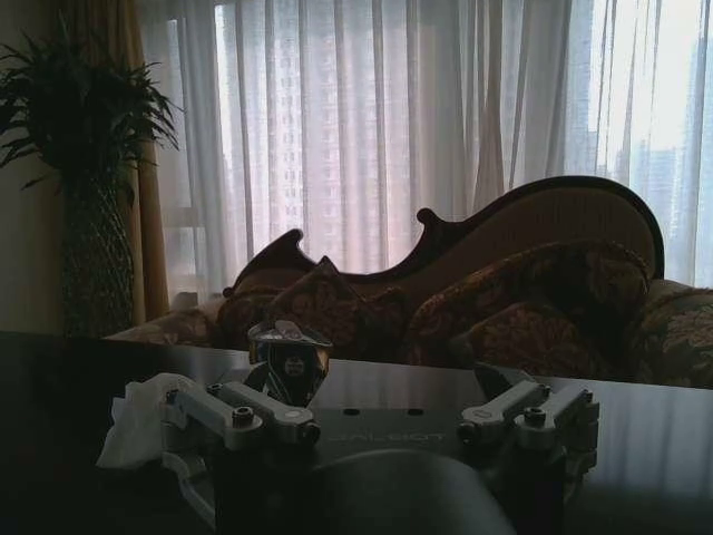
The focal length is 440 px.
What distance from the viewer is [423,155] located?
7.232ft

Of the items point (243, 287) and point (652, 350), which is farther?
point (243, 287)

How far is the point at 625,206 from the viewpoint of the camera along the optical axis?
1.444 m

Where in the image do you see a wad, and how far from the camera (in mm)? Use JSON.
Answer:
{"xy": [138, 419], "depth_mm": 294}

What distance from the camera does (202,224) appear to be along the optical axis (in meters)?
2.616

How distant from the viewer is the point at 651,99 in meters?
1.923

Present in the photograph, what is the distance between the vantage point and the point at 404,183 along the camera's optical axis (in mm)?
2248

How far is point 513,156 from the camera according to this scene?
2.092m

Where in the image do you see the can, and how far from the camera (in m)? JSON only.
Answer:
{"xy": [290, 359], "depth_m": 0.252}

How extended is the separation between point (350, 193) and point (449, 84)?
72.8cm

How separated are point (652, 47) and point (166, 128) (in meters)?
2.313

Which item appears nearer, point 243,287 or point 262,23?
point 243,287

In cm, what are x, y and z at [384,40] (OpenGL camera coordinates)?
(16.8, 115.8, -217.9)

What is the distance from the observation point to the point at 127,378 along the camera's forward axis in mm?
464

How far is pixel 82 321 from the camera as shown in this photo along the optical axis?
203.8cm

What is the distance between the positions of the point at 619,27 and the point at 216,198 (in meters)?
2.190

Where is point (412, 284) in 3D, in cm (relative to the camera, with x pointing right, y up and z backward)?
(23.1, -5.2, -164.6)

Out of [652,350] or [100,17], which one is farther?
[100,17]

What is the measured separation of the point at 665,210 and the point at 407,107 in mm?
1289
